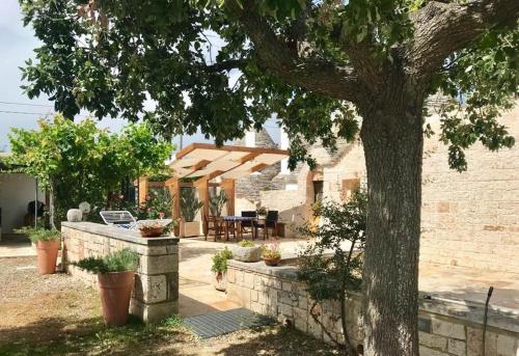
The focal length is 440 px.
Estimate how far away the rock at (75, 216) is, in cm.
881.6
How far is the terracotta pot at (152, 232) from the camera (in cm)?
553.9
